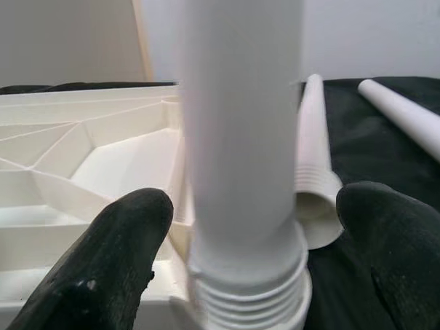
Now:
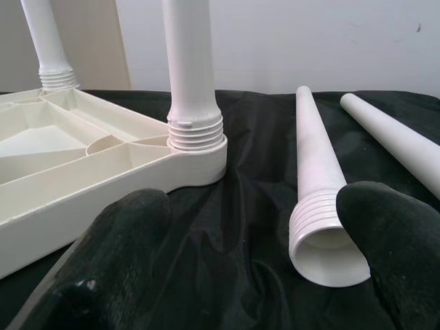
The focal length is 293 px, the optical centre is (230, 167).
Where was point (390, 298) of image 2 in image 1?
on the gripper
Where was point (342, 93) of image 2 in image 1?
[361, 80]
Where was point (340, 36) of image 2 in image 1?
[361, 25]
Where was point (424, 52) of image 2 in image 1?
out of view
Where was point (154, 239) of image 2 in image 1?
on the gripper
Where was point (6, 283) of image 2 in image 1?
hidden
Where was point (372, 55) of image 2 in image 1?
[394, 43]
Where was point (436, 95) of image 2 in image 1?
out of view
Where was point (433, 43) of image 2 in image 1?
out of view
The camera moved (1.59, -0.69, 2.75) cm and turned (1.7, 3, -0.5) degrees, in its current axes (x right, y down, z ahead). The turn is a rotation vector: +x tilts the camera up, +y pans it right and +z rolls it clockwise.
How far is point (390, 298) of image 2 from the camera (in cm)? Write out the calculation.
In image 1: it moves with the camera, so can't triangulate
Depth ≈ 7.1 cm
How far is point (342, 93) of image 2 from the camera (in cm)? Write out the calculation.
In image 1: (361, 80)
Lens distortion: small
Corrected for the turn = (361, 80) rotated by (-1.7, -3, 0.5) degrees = (343, 92)
Parallax in x = 343 - 342 = 1 px, too small to triangulate
Depth ≈ 47.5 cm
